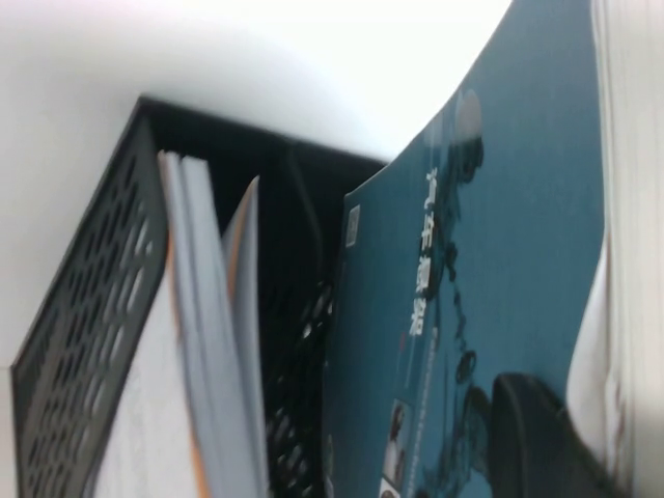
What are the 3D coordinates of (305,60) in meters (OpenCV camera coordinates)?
(-0.012, -0.109, 0.347)

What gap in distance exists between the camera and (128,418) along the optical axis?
0.287 m

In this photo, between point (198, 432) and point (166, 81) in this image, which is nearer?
point (198, 432)

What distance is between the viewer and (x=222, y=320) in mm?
260

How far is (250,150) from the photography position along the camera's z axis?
0.361 metres

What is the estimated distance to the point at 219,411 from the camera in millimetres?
235

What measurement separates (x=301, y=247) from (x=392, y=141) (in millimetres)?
115

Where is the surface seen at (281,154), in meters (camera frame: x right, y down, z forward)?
(-0.027, -0.061, 0.368)

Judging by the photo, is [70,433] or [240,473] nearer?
[240,473]

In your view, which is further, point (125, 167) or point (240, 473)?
point (125, 167)

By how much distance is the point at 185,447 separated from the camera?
230 millimetres

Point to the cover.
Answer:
(467,311)

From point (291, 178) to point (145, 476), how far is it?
0.176 metres

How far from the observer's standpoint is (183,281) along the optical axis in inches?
10.31

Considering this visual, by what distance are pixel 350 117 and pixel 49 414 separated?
26.5cm

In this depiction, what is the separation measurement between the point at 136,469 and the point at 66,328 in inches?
5.49

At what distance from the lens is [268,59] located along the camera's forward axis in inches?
13.32

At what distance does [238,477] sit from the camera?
222mm
